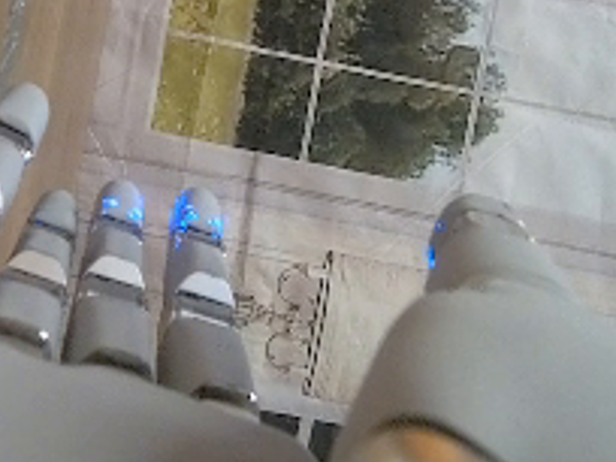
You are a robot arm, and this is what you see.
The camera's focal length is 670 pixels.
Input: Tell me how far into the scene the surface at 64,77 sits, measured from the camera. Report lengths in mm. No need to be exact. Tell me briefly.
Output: 379 millimeters from the camera.
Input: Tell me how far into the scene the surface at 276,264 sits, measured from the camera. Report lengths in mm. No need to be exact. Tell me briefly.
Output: 546 millimeters from the camera.
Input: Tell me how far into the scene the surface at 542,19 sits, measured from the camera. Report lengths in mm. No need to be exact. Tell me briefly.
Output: 576 millimeters from the camera.
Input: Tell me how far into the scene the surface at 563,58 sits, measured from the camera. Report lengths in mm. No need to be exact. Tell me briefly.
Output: 581 millimeters from the camera.
